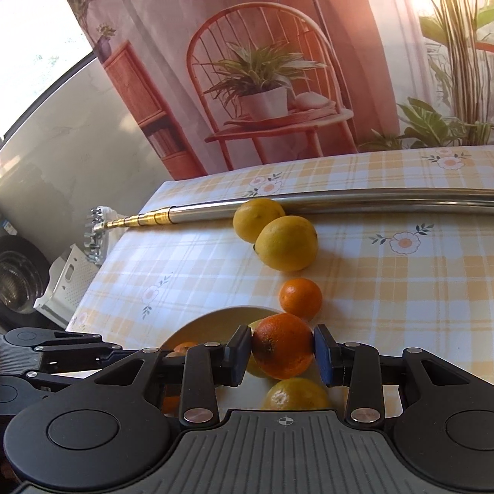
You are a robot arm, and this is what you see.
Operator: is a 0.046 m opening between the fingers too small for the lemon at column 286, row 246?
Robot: Yes
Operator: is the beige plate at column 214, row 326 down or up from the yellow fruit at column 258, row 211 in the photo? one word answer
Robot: Down
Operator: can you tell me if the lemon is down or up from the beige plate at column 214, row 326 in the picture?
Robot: Up
